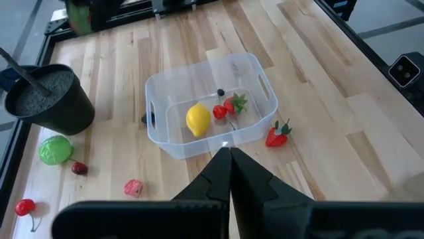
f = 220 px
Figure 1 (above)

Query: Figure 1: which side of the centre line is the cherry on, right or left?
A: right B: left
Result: B: left
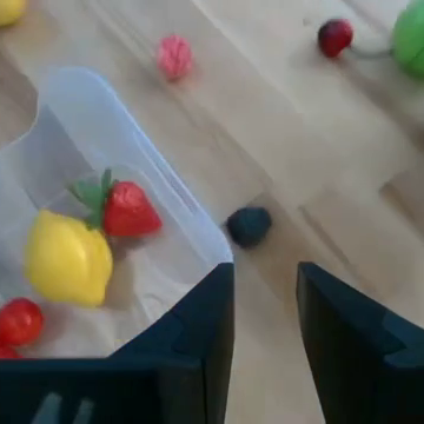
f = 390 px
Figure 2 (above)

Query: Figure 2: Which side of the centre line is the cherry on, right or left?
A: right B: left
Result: B: left
